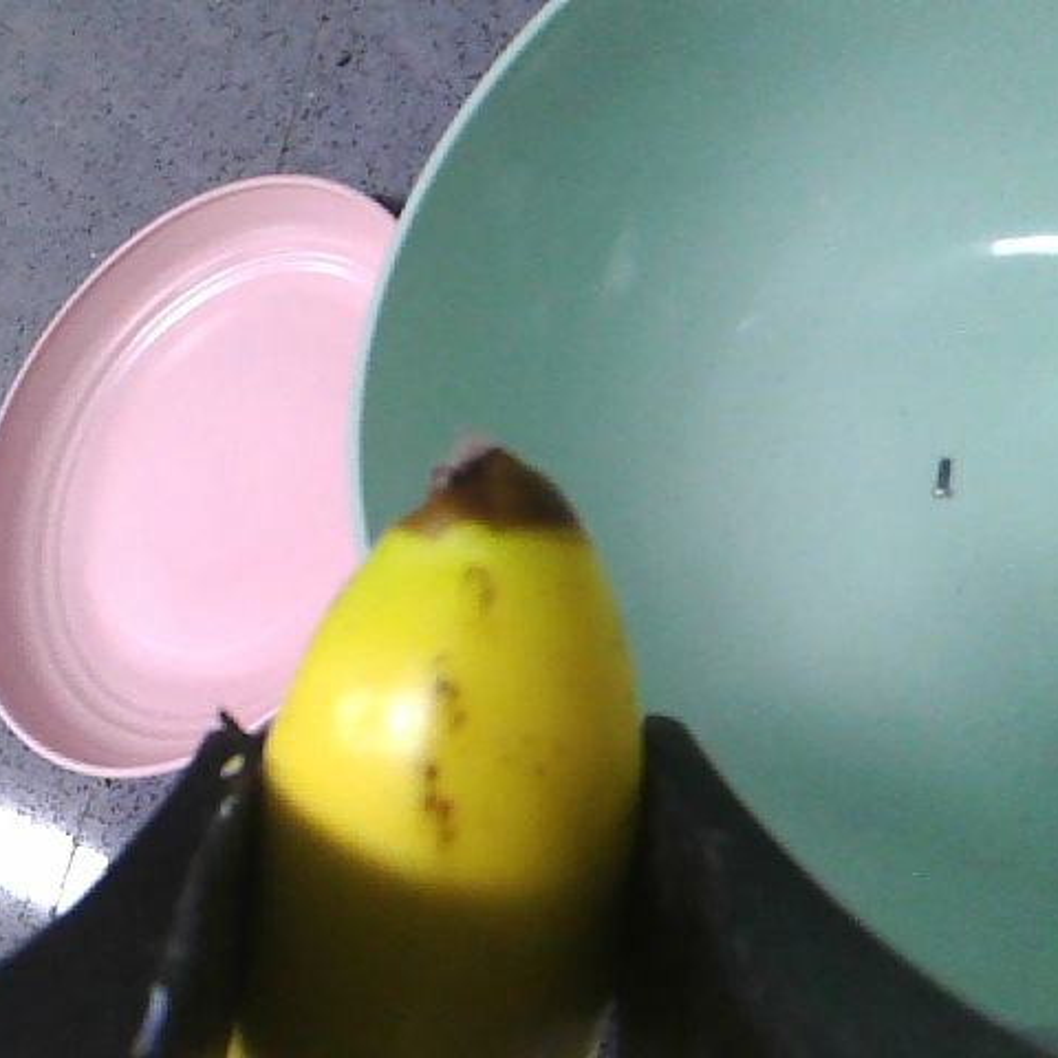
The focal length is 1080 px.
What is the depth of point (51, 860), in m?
0.34
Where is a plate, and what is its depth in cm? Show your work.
Location: (164, 538)
Edge pixels: (138, 774), (198, 198)
Apparent size = sqrt((198 - 138)^2 + (774 - 198)^2) = 579 px
Real size ≈ 19.7 cm
Distance = focal length * real size / apparent size = 1080 * 19.7 / 579 = 36.7 cm
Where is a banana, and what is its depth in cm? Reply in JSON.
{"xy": [452, 750], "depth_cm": 8.5}
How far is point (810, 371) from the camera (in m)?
0.25
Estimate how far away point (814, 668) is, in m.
0.23
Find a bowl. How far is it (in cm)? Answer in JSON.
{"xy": [757, 265], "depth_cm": 24.9}
